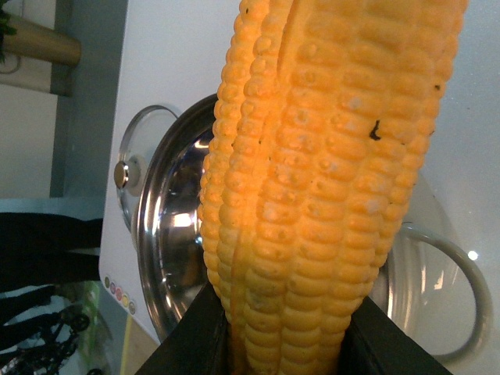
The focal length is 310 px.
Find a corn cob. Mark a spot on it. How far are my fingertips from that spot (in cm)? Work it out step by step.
Where the fingertips would meet: pixel (274, 261), depth ≈ 10.0 cm
Corn cob: pixel (328, 195), depth ≈ 6.2 cm
Ahead = object depth − fingertip depth = 6.2 − 10.0 = -3.8 cm
Right of the fingertips ≈ 0.8 cm
Down from the fingertips ≈ -2.2 cm
Distance = √(ahead² + right² + down²) = √((-3.8)² + 0.8² + (-2.2)²) = 4.5 cm
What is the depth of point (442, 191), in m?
0.256
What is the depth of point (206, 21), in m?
0.451
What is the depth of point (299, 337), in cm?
6.7
